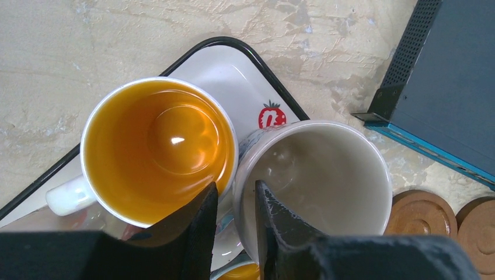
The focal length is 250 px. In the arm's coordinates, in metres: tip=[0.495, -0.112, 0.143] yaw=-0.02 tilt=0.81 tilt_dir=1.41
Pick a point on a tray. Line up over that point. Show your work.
Tray: at (222, 66)
Spot straight below the gripper: (238, 184)
Error right in the picture ≈ -0.005 m
Error up in the picture ≈ 0.098 m
Picture right, in the arm's axes = (cos(yaw), sin(yaw)) = (cos(-0.02), sin(-0.02)) = (1.000, -0.020)
Picture up, in the arm's axes = (-sin(yaw), cos(yaw)) = (0.020, 1.000)
Move = error right × picture right + error up × picture up = -0.005 × (1.000, -0.020) + 0.098 × (0.020, 1.000) = (-0.003, 0.098) m
Goal = tip + move = (0.495, -0.112) + (-0.003, 0.098) = (0.492, -0.014) m
Distance to move = √((-0.003)² + 0.098²) = 0.098 m
Lined up before moving (within 0.02 m)? 0.098 ≥ 0.02, so no
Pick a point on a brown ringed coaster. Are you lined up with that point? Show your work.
Brown ringed coaster: at (421, 215)
Spot straight below the gripper: (238, 184)
Error right in the picture ≈ 0.238 m
Error up in the picture ≈ -0.068 m
Picture right, in the arm's axes = (cos(yaw), sin(yaw)) = (cos(-0.02), sin(-0.02)) = (1.000, -0.020)
Picture up, in the arm's axes = (-sin(yaw), cos(yaw)) = (0.020, 1.000)
Move = error right × picture right + error up × picture up = 0.238 × (1.000, -0.020) + (-0.068) × (0.020, 1.000) = (0.237, -0.073) m
Goal = tip + move = (0.495, -0.112) + (0.237, -0.073) = (0.732, -0.185) m
Distance to move = √(0.237² + (-0.073)²) = 0.248 m
Lined up (within 0.02 m)? 0.248 ≥ 0.02, so no
